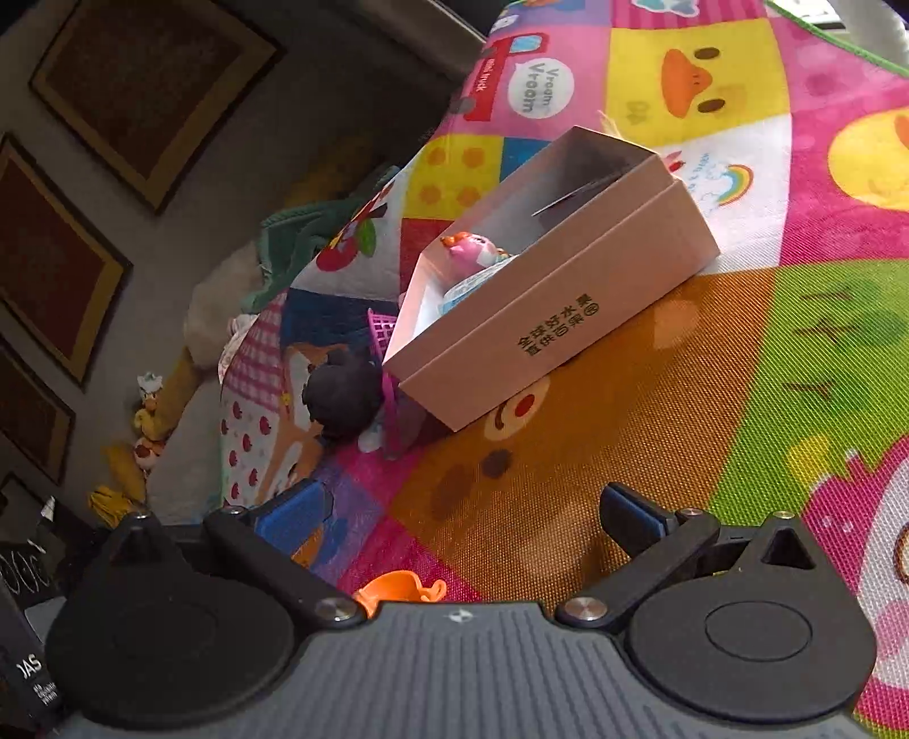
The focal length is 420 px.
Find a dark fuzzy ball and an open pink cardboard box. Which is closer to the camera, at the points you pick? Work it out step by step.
Dark fuzzy ball: pixel (343, 393), depth ~ 37.0 cm
Open pink cardboard box: pixel (574, 295), depth ~ 21.3 cm
Depths: 21.3 < 37.0
Closer: open pink cardboard box
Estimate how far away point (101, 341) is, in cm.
126.8
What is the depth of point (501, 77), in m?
0.38
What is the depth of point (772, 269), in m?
0.16
